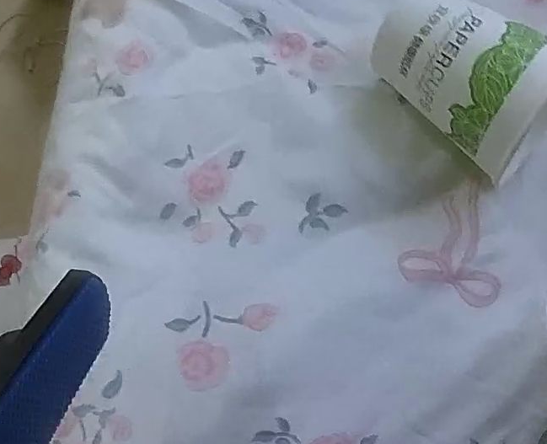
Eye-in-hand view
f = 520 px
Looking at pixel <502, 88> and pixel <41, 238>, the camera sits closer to pixel <502, 88>.
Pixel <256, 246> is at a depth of twenty-three centimetres.
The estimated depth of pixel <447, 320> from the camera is twenty-one centimetres.
